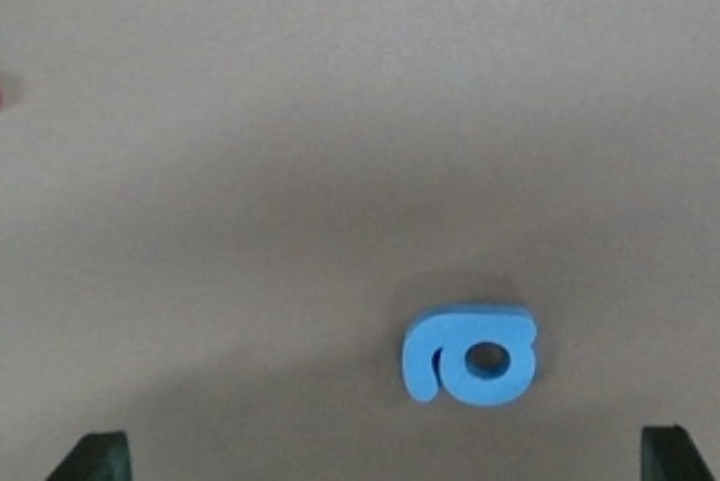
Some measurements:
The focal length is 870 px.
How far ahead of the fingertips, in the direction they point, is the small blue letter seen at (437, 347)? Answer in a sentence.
For the fingertips to be even with the small blue letter seen at (437, 347), the arm must advance 0.061 meters.
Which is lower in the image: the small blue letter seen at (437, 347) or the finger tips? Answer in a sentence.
The finger tips are lower in the image.
